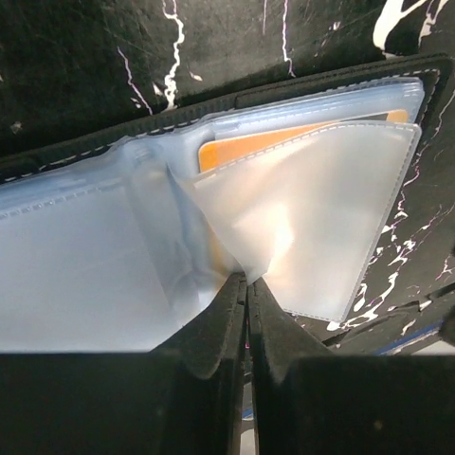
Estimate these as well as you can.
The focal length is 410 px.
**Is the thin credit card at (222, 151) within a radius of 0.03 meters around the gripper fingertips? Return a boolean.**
False

